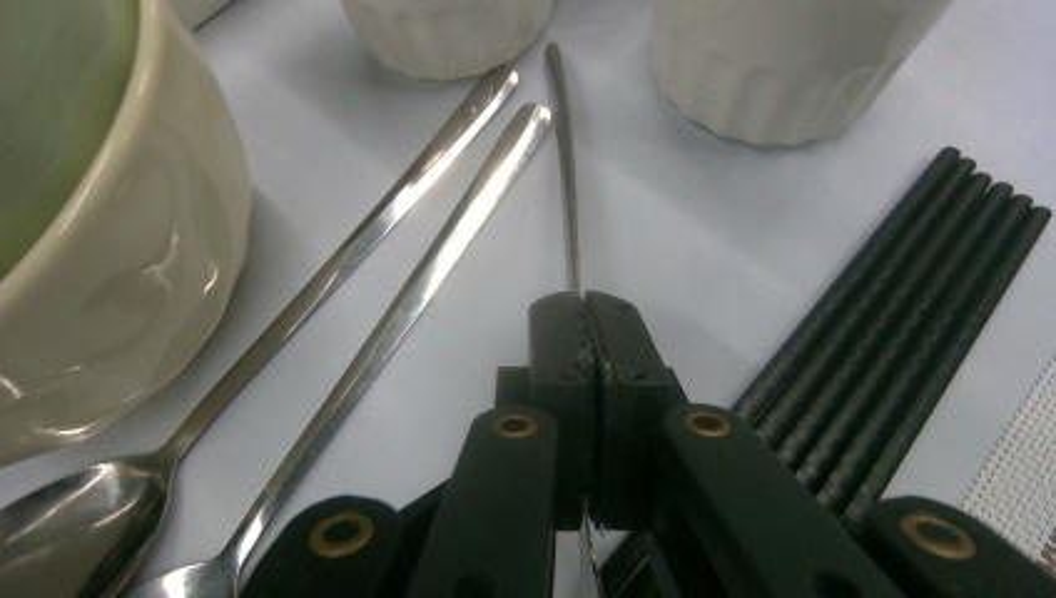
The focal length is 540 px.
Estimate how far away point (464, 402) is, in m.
0.124
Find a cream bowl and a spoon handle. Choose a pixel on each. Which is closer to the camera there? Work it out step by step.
Cream bowl: at (123, 170), depth ≈ 7.8 cm
Spoon handle: at (489, 93), depth ≈ 15.5 cm
Depths: 7.8 < 15.5
Answer: cream bowl
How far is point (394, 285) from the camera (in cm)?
13.7
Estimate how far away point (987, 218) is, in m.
0.127
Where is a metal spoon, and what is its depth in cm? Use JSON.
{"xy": [78, 529], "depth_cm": 11.5}
